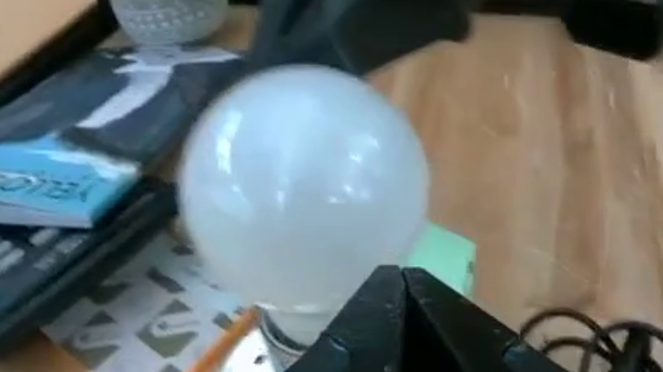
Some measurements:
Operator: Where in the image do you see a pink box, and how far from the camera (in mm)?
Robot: I don't see the pink box anywhere in the frame.
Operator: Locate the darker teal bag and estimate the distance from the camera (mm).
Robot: I can't find the darker teal bag in this picture.
Operator: What's the camera's distance to the book near x=16, y=180? Reply in plain English.
Robot: Around 288 millimetres.
Operator: At which pixel can you see a globe, and how far away, in mm?
Robot: x=303, y=186, 125 millimetres
